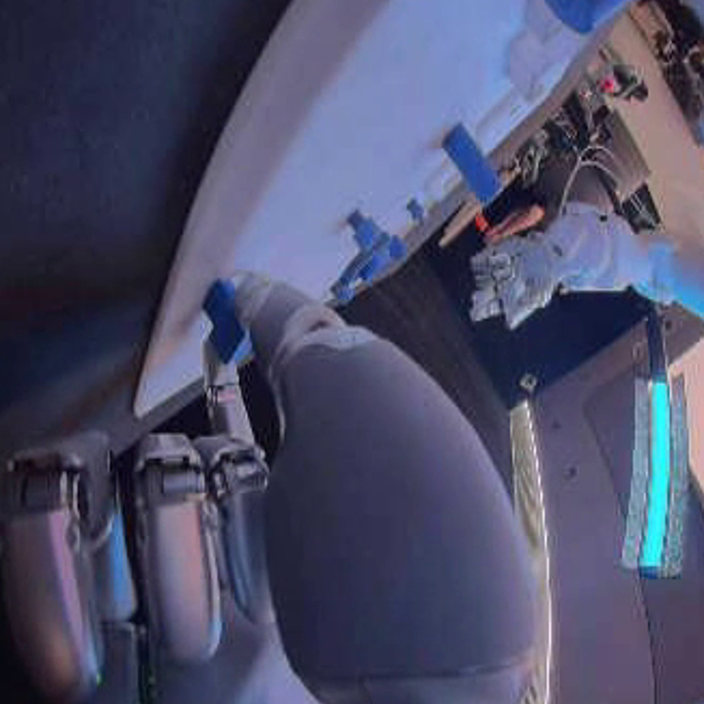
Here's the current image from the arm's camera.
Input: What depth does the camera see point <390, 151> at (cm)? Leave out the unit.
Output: 11.3
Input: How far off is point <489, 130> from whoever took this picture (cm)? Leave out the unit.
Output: 22.6
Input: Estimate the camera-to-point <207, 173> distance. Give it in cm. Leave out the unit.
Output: 7.1
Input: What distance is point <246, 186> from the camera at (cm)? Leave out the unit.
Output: 7.1
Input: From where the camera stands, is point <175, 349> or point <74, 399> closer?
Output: point <74, 399>
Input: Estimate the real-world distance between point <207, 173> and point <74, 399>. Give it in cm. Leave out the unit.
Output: 9.5
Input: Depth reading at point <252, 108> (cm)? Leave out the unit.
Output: 6.1
